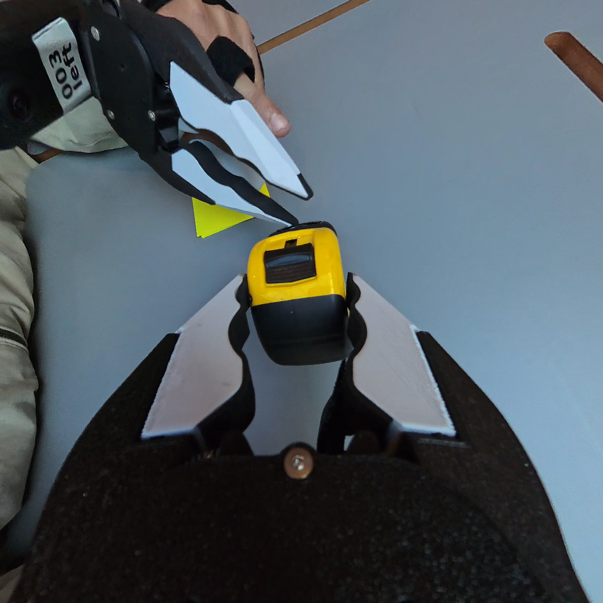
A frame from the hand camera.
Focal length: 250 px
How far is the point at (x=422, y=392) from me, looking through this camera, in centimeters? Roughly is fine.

7

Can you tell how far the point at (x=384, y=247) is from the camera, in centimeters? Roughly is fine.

21

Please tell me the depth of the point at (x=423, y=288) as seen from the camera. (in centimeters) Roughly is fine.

19

